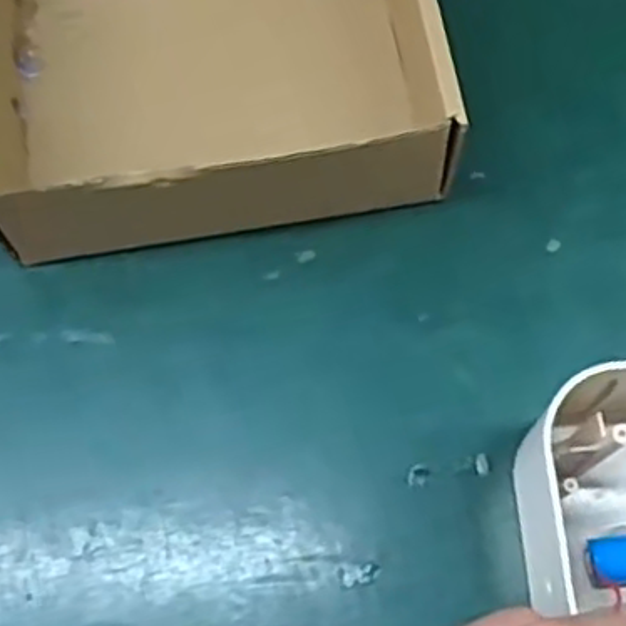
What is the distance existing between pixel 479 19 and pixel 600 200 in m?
0.092

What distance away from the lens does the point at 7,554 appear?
0.327 m

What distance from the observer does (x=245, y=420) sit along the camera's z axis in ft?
1.119

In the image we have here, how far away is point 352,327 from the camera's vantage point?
354 millimetres

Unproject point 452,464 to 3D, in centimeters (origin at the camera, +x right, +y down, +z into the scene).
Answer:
(4.8, 5.2, 33.5)

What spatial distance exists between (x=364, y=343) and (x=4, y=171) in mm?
140

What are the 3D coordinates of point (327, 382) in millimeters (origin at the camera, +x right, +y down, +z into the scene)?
(5, 24, 347)

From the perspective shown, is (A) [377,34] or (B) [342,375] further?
(A) [377,34]

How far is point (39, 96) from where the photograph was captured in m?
0.380

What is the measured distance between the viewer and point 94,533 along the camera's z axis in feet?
1.080

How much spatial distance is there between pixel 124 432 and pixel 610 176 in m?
0.203

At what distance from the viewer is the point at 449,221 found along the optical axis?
1.198 feet

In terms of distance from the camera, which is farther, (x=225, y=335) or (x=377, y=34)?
(x=377, y=34)

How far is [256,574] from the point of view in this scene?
323 mm

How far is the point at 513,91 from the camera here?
0.380 metres

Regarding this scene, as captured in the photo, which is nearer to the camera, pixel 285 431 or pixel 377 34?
pixel 285 431

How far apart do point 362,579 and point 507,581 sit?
47 millimetres

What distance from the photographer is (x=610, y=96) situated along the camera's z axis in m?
0.380

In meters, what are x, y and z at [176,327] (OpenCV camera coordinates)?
(-0.049, 0.005, 0.351)

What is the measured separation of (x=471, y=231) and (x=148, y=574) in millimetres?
167

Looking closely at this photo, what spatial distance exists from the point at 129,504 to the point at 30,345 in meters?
0.068
